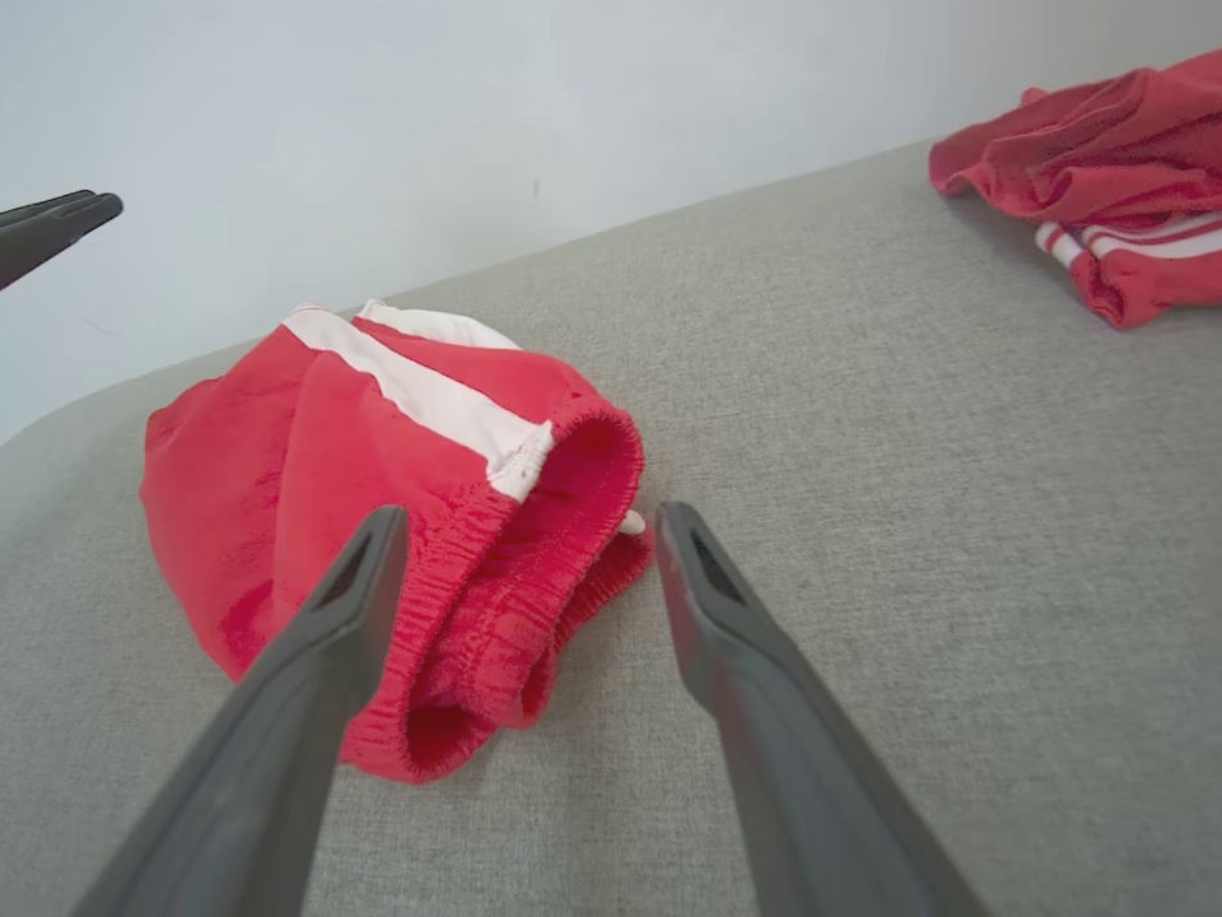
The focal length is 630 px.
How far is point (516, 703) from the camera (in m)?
0.153
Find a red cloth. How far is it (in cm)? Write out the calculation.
Pixel: (1183, 170)
Opposite edges: (1144, 69), (1178, 303)
Span in the image = √((1178 - 1144)² + (303 - 69)²) = 236 px
Real span ≈ 7.2 cm
Distance from the camera = focal length × real span / span in the image = 630 × 7.2 / 236 = 19.2 cm
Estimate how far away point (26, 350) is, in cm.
78.7
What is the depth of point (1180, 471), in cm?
16.1
